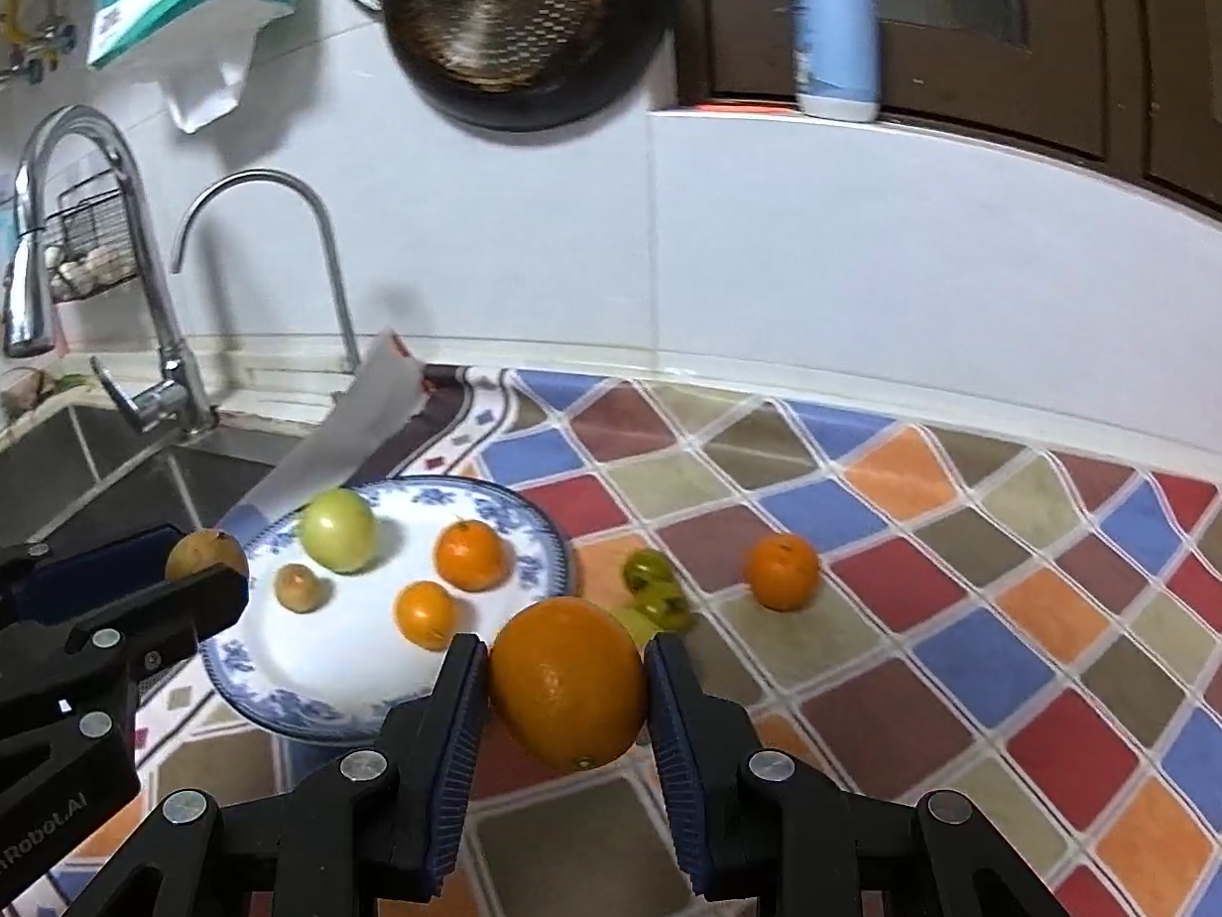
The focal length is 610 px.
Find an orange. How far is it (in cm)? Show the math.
Pixel: (569, 692)
Edges: (501, 718), (636, 650)
Apparent span = √((636 - 501)² + (718 - 650)²) = 151 px
Physical span ≈ 2.8 cm
Distance from the camera = focal length × physical span / apparent span = 610 × 2.8 / 151 = 11.3 cm
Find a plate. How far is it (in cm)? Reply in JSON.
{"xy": [321, 678], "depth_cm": 28.6}
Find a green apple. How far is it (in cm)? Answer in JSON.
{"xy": [338, 521], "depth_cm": 33.9}
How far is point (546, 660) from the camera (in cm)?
10.8
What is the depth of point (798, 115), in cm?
34.2
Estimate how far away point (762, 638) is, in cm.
29.8
